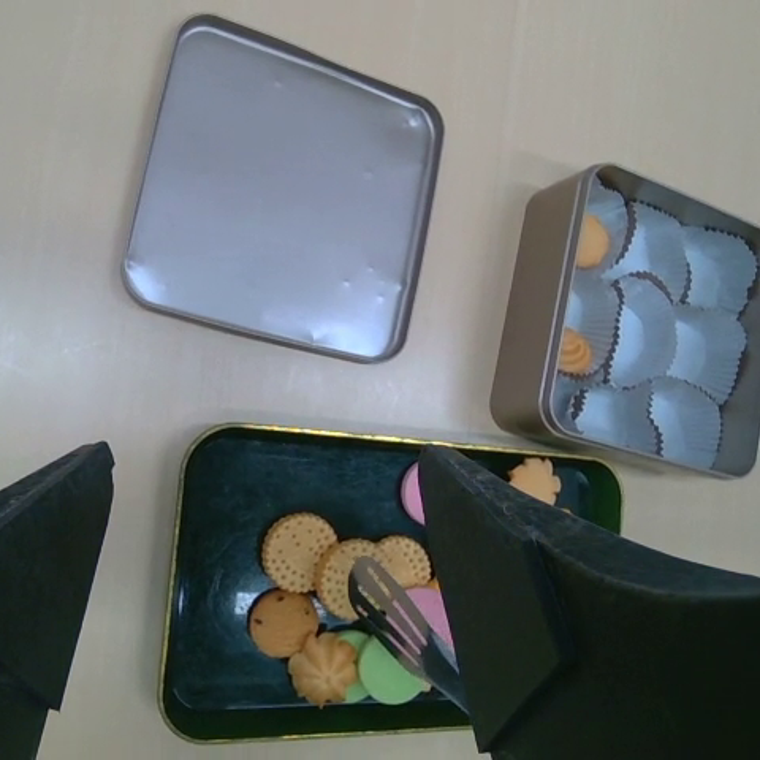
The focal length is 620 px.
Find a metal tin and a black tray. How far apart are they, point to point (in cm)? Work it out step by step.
Metal tin: pixel (287, 198), depth ≈ 39.2 cm
Black tray: pixel (247, 474), depth ≈ 37.8 cm
Gap in the image plane ≈ 17.4 cm
Depth gap = 39.2 − 37.8 = 1.4 cm
Straight-line distance = √(gap in the image plane² + depth gap²) = √(17.4² + 1.4²) = 17.5 cm
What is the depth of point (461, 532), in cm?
11.4
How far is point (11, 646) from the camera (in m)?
0.095
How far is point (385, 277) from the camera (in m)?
0.410
